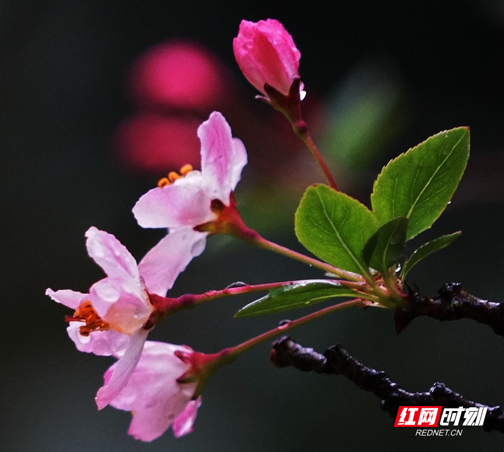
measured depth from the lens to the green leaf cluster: 6.5 inches.
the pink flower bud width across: 0.5 inches.
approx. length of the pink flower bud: 0.7 inches.
